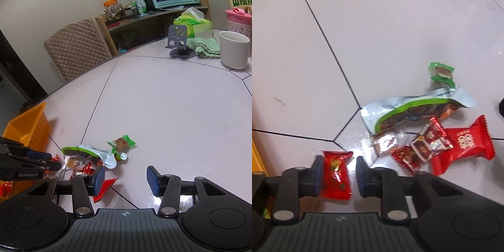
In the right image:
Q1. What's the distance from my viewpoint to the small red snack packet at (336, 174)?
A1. 16.1 cm.

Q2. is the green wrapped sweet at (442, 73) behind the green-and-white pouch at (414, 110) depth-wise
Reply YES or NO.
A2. YES.

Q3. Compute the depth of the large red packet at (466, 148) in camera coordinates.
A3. 16.6 cm.

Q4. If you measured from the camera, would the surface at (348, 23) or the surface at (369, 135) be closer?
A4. The surface at (369, 135).

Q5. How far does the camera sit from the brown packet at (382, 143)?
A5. 18.7 cm.

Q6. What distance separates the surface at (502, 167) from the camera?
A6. 19.4 cm.

